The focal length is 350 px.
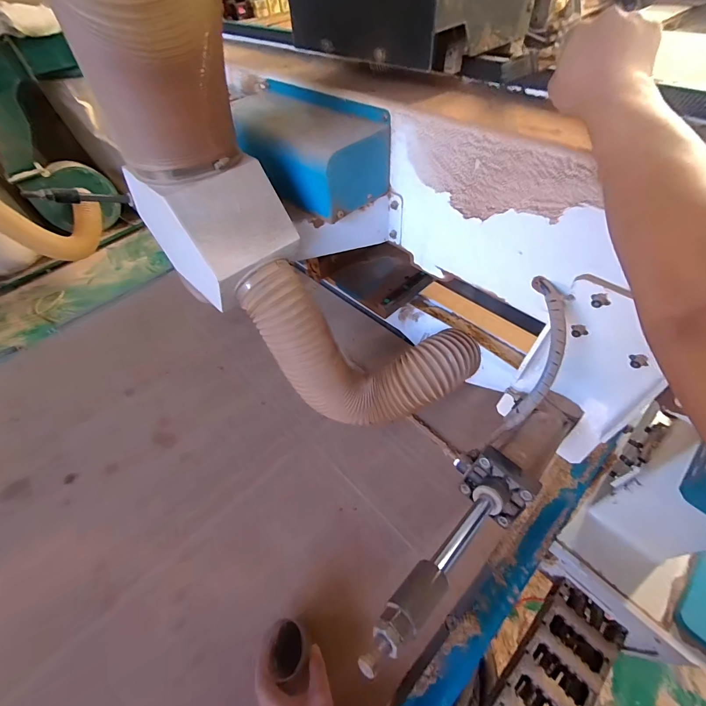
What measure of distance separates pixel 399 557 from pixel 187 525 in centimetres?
40.1

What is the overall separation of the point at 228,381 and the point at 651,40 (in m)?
0.92

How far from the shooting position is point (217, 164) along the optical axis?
47.7 cm

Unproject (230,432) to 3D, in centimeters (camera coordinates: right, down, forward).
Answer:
(-27.5, 17.8, 77.5)

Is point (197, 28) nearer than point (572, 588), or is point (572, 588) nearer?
point (197, 28)

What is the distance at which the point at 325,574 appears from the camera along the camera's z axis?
1.978 ft

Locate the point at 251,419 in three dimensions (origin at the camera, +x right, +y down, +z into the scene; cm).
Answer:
(-23.3, 15.3, 79.8)

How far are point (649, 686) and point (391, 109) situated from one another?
71.35 inches

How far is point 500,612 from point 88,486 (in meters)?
0.91

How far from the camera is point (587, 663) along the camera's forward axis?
720mm

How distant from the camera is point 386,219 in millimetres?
675

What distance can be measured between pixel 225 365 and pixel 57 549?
1.733 ft

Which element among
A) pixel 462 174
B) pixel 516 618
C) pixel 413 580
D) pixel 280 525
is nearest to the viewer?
pixel 413 580

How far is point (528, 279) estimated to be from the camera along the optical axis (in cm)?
52.9

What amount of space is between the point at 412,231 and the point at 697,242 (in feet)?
1.50

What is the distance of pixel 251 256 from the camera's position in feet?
1.72

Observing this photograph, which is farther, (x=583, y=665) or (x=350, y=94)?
(x=583, y=665)

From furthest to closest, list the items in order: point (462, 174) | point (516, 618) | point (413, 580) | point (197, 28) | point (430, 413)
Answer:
point (516, 618)
point (430, 413)
point (462, 174)
point (197, 28)
point (413, 580)

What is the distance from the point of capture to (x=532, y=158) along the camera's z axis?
428 millimetres

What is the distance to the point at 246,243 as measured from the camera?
1.710 feet

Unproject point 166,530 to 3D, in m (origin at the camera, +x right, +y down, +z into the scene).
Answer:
(-0.350, 0.335, 0.651)

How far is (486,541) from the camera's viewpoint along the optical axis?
0.62 meters

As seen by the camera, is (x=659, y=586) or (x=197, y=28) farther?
(x=659, y=586)
